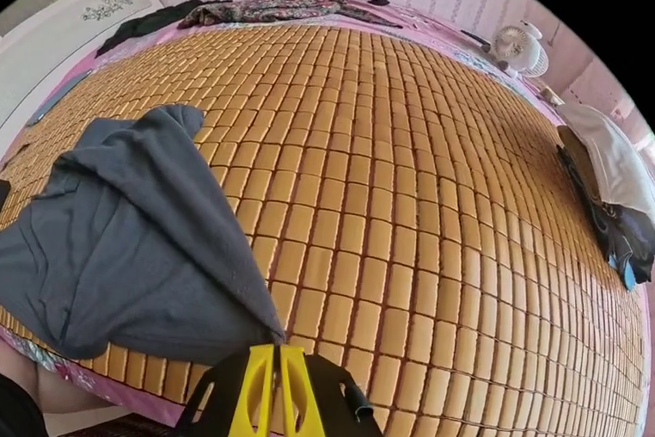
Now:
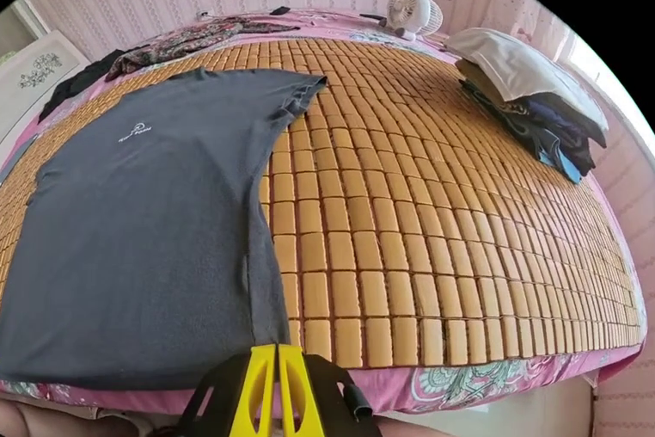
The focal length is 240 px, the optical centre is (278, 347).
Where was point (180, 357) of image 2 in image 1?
hidden
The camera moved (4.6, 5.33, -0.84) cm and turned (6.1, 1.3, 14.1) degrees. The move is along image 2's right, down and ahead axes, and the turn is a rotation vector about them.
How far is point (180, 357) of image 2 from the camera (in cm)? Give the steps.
In image 1: hidden, so can't triangulate
Depth ~ 15.7 cm
